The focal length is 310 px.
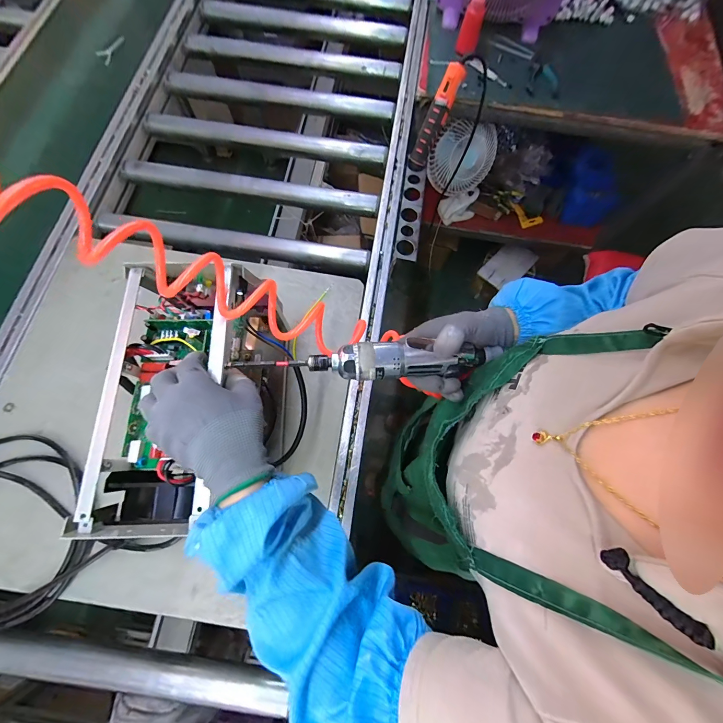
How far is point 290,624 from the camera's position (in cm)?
21.8

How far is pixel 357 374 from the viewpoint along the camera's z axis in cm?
32.1

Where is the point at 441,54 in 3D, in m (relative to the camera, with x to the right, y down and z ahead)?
(0.207, -0.797, 0.800)

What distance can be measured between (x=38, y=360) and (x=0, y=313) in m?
0.144

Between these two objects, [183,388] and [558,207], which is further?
[558,207]

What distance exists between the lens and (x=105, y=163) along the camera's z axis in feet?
2.295

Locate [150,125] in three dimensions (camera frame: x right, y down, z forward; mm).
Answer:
(-525, -586, 766)

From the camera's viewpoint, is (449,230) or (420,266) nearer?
(449,230)

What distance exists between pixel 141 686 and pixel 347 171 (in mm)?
1487

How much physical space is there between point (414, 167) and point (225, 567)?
0.848 metres

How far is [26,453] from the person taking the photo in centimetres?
50.0

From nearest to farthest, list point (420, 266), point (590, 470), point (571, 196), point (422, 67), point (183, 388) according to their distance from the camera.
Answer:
point (590, 470)
point (183, 388)
point (422, 67)
point (571, 196)
point (420, 266)

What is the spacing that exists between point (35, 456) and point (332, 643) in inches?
22.97

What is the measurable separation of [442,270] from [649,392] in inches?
55.30

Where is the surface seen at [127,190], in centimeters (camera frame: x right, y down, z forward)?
(-55.7, -40.7, 73.5)

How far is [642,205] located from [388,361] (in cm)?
123.4

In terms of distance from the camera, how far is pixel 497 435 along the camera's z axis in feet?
0.817

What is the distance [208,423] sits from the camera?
25.0 cm

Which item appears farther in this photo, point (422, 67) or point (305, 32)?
point (305, 32)

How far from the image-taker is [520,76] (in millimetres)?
775

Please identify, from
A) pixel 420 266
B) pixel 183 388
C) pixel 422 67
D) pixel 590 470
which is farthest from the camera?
pixel 420 266

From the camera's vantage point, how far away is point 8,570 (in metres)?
0.460

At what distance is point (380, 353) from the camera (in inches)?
12.58
